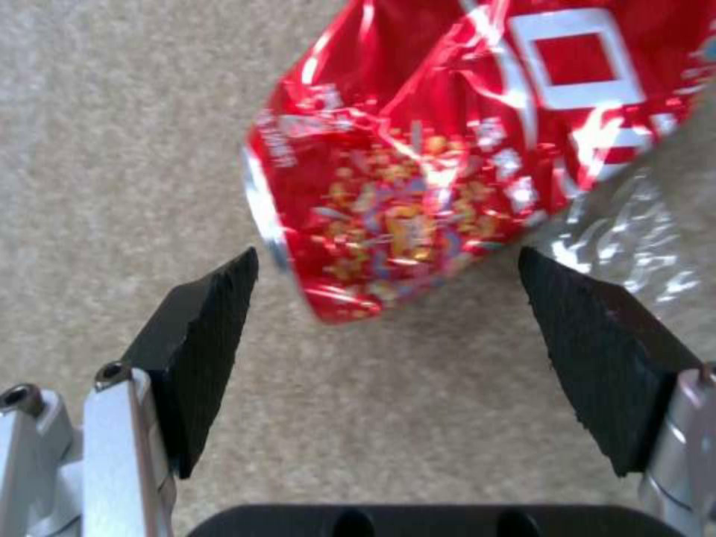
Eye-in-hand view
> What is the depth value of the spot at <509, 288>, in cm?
13.4cm
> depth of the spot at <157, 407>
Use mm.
75mm
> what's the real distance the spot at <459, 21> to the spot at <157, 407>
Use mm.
109mm
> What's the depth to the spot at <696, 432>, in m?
0.067m
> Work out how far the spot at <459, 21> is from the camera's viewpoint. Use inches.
4.2in
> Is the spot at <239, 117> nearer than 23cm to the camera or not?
yes
